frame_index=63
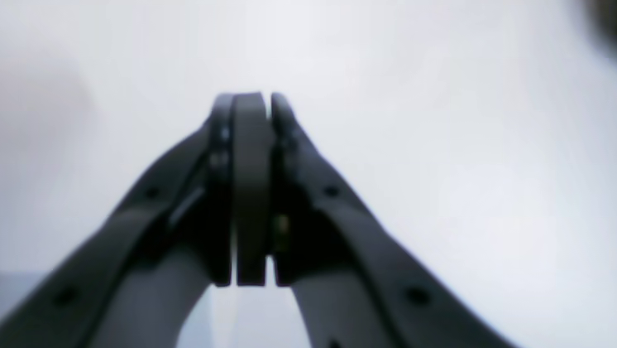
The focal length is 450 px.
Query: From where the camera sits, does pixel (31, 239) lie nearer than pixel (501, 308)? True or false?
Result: true
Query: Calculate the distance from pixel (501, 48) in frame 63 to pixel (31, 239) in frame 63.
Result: roughly 0.176 m
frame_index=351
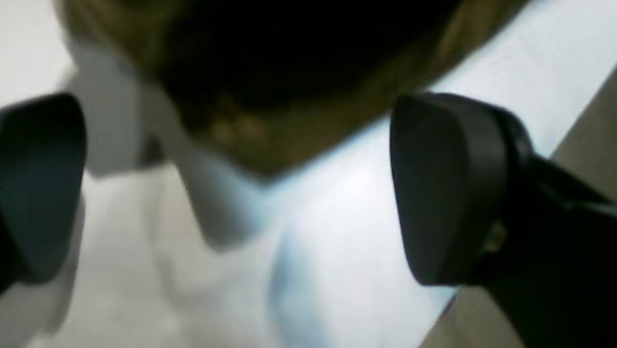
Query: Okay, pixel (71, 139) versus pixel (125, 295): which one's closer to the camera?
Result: pixel (71, 139)
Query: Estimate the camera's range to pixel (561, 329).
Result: roughly 0.070 m
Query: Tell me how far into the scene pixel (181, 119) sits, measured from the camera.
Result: roughly 0.157 m
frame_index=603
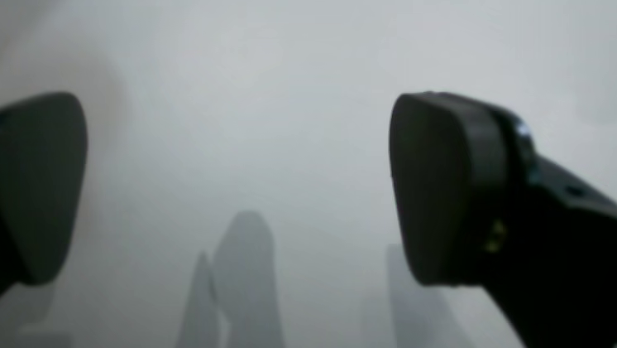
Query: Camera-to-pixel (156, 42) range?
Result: roughly 0.217 m
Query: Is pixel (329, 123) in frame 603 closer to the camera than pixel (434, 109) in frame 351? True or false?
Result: false
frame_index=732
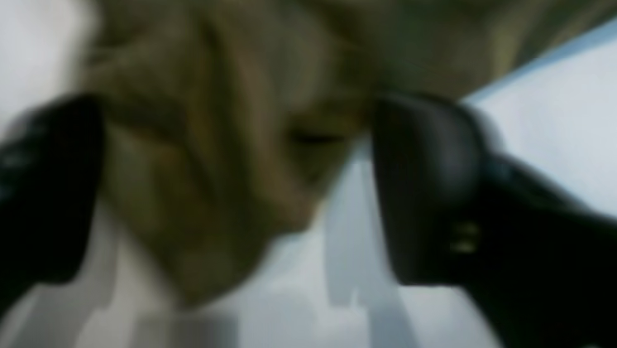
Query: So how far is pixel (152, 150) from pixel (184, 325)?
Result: roughly 0.054 m
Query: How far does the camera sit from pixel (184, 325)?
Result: roughly 0.132 m
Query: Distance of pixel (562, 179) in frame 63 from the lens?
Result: roughly 0.177 m
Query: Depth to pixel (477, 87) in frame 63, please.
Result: roughly 0.170 m
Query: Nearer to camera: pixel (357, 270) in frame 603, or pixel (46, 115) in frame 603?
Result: pixel (46, 115) in frame 603
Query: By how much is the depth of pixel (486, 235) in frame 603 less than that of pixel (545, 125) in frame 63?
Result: 0.100 m
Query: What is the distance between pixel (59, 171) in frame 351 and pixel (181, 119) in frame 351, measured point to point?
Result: roughly 0.076 m
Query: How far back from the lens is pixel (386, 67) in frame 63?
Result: roughly 0.163 m
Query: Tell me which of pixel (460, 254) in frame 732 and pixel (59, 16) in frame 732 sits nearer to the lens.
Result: pixel (460, 254) in frame 732
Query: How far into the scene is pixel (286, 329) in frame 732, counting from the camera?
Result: roughly 0.131 m
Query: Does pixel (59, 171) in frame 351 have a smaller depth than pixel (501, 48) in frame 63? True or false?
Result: true
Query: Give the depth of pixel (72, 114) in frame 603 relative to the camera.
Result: roughly 0.090 m
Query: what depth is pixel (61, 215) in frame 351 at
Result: roughly 0.084 m
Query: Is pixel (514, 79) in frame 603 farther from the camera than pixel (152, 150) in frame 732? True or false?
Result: true
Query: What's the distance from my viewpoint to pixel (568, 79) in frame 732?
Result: roughly 0.141 m
